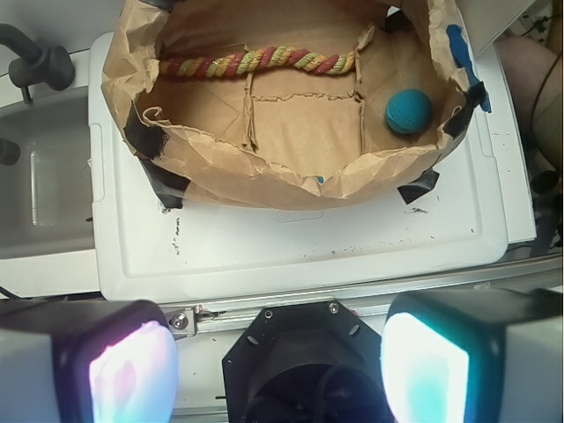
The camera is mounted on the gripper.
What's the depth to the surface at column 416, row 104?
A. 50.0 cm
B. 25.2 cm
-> B.
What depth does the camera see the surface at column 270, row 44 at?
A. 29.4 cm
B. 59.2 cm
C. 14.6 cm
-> A.
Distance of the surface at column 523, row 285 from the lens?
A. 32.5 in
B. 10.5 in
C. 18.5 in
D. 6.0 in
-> B.
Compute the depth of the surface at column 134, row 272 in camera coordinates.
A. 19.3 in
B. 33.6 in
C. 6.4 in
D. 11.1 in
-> D.
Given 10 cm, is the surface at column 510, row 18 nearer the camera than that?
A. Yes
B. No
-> B.
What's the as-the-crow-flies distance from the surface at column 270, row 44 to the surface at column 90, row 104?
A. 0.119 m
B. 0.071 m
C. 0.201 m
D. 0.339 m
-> C.
